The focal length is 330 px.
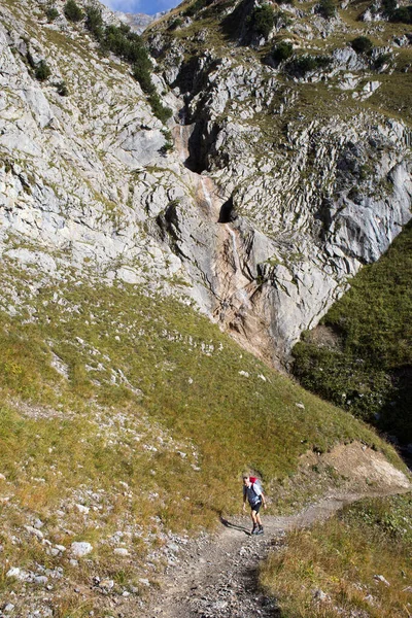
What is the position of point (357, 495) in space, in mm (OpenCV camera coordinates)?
(9136, 11242, 20078)

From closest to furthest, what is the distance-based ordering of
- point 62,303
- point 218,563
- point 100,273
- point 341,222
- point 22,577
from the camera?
point 22,577
point 218,563
point 62,303
point 100,273
point 341,222

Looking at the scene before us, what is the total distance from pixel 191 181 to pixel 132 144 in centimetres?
968

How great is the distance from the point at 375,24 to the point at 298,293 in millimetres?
81073

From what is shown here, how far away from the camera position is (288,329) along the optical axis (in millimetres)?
39562

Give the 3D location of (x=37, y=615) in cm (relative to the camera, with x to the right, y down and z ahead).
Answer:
(-302, 550, 600)

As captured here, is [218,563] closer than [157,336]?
Yes

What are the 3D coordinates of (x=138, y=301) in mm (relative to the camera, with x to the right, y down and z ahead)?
(-6163, -706, 30500)

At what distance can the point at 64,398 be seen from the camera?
53.9ft

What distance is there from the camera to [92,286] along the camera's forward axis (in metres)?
28.7

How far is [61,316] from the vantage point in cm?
2333

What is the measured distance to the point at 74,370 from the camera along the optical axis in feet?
62.4

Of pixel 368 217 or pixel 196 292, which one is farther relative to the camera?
pixel 368 217

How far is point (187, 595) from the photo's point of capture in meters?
8.00

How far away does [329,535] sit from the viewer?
11.6 meters

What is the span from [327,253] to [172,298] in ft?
80.3

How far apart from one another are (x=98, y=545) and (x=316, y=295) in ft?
126

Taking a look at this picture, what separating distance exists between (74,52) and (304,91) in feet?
134

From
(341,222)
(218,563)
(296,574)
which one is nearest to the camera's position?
(296,574)

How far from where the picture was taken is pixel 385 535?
43.7ft

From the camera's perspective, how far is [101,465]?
12719 millimetres

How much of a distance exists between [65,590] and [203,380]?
1852cm
